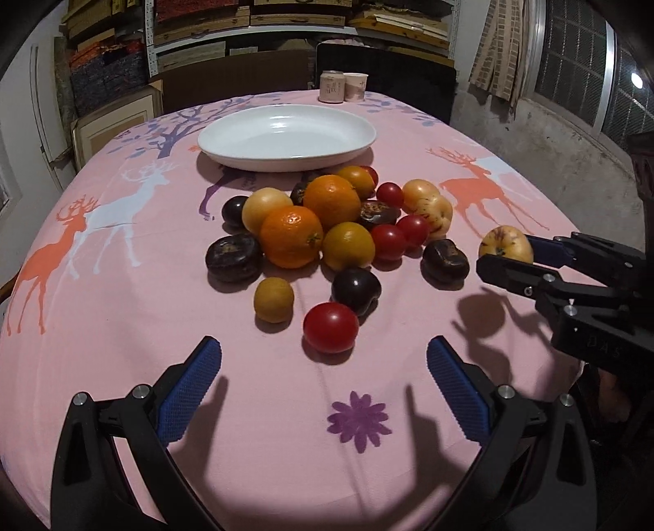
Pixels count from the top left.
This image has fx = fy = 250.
**From this vantage point, how far off is the small red tomato seen at column 389, row 240? Round it.**
Somewhere near 18 cm.

**Is the red cherry tomato seen at column 330, row 325's width bigger than 5.8 cm?**
No.

**The white plate seen at column 271, row 137 and the small red tomato seen at column 389, row 240: distance? Round it.**
Best guess: 28 cm.

